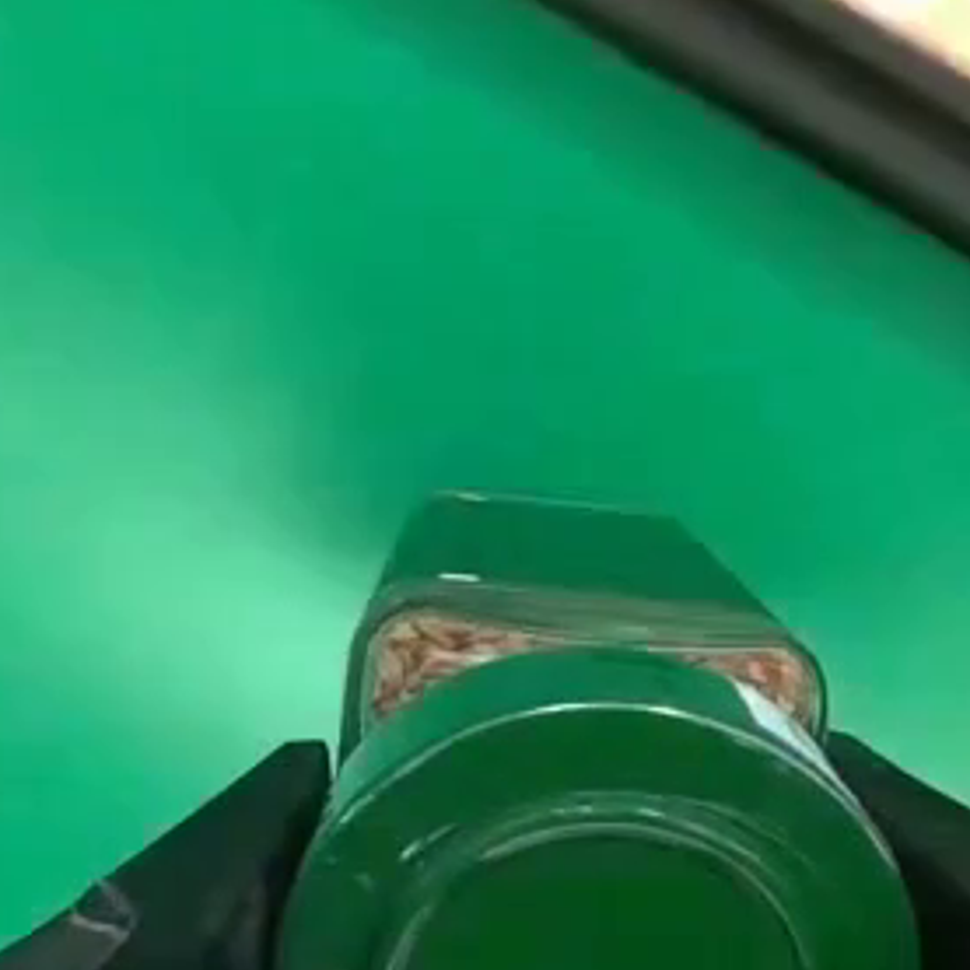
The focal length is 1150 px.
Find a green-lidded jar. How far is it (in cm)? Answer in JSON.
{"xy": [593, 936], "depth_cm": 7.3}
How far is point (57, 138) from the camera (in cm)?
21.8
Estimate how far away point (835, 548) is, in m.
0.215
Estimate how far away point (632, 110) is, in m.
0.206
